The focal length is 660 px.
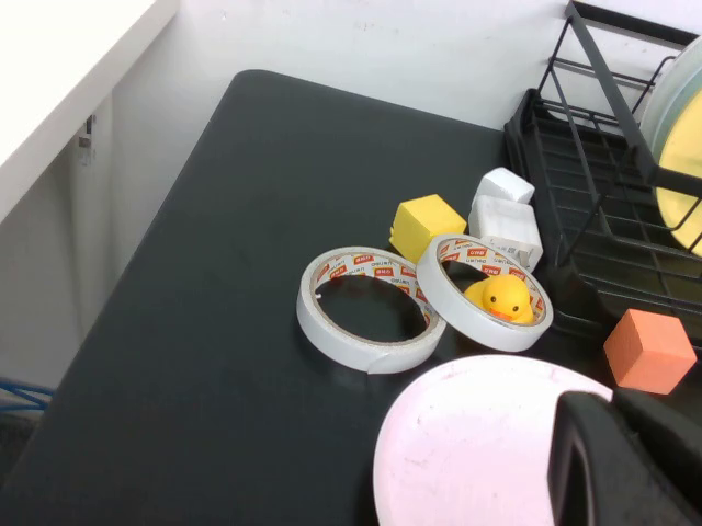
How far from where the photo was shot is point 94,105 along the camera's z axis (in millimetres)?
545

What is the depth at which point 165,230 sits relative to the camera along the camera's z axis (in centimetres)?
45.3

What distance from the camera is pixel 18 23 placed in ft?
1.864

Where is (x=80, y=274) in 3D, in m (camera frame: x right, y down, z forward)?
(-0.319, 0.002, 0.800)

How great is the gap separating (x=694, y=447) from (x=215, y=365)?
0.311 meters

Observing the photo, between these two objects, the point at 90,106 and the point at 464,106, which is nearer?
the point at 90,106

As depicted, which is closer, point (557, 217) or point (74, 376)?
point (74, 376)

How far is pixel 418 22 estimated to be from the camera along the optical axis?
63.8 cm

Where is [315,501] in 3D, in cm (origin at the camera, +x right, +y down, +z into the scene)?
(-1.5, 11.1, 32.3)

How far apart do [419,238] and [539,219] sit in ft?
0.403

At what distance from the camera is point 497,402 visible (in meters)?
0.396

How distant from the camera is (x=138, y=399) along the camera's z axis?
0.347 metres

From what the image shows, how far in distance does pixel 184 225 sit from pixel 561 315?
0.270 metres

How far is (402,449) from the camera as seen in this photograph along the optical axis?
35.0 cm

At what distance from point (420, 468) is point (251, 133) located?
13.31 inches

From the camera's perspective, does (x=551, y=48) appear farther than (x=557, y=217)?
Yes

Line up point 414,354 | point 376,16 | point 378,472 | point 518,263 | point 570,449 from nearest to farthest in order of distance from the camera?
point 570,449
point 378,472
point 414,354
point 518,263
point 376,16

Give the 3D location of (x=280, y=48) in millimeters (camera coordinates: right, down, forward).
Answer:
(-67, -226, 670)

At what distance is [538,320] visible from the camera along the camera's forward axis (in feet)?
1.401

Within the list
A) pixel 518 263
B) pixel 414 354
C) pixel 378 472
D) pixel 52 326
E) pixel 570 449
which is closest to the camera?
pixel 570 449

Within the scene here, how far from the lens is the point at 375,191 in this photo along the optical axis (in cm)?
54.7

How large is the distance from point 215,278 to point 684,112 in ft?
1.206

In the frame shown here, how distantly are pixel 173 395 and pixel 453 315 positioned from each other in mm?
173
